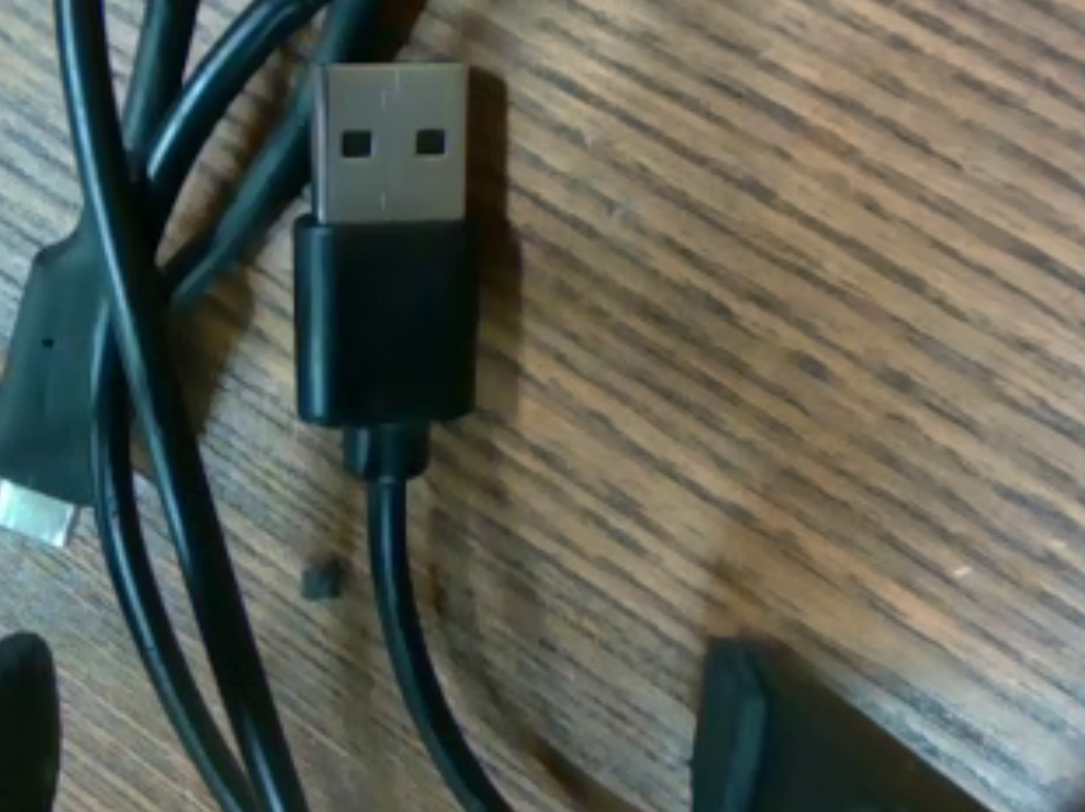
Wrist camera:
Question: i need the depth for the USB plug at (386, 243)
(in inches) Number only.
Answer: 3.5

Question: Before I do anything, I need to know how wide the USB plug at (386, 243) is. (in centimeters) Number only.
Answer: 1.4

